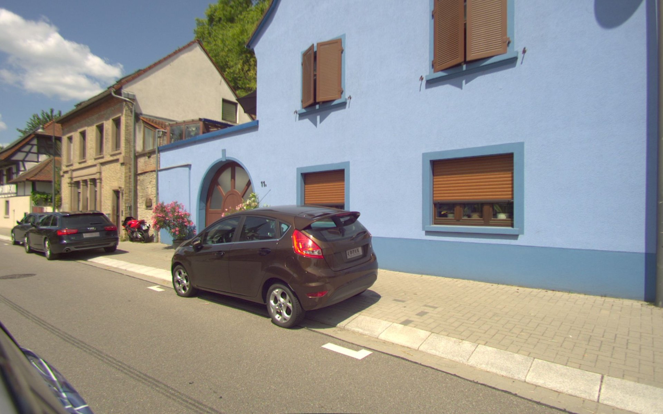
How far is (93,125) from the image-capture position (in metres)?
18.7

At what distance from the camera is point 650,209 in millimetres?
4694

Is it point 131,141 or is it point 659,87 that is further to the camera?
point 131,141

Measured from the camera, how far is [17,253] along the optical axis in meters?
12.8

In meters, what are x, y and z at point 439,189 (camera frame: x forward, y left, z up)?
(6.79, -2.23, 0.31)

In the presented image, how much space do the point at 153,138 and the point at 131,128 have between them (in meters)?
1.44

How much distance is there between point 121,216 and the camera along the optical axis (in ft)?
53.1

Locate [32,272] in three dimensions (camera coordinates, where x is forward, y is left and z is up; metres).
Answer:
(8.53, 7.28, -1.60)

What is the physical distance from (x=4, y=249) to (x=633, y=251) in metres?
19.6

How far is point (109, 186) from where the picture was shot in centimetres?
1716

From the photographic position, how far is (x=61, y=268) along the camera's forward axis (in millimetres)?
9025

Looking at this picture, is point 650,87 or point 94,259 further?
point 94,259

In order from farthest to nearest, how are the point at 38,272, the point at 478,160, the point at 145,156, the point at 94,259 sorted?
the point at 145,156 → the point at 94,259 → the point at 38,272 → the point at 478,160

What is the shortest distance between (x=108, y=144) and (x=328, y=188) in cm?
1408

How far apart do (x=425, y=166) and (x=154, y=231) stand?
1239 centimetres

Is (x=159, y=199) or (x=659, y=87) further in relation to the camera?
(x=159, y=199)

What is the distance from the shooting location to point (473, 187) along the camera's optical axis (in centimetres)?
638

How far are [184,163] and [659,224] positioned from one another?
13.3 metres

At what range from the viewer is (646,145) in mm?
4727

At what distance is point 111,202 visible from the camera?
16916 millimetres

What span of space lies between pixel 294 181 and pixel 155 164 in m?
8.83

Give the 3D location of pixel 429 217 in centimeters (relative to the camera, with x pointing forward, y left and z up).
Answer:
(677, -202, -23)

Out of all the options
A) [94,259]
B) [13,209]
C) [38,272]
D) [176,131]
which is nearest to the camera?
[38,272]
